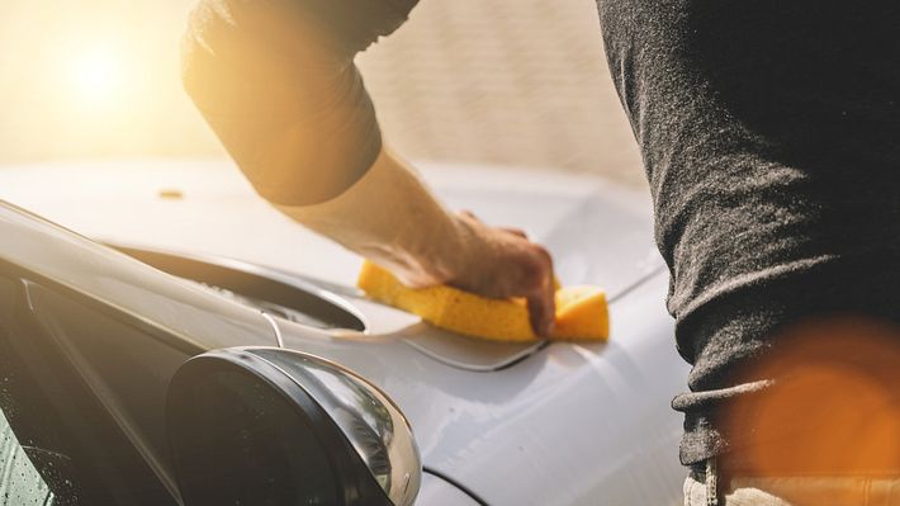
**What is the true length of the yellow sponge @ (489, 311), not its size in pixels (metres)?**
0.200m.

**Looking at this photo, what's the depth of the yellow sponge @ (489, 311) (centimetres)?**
169.0cm.

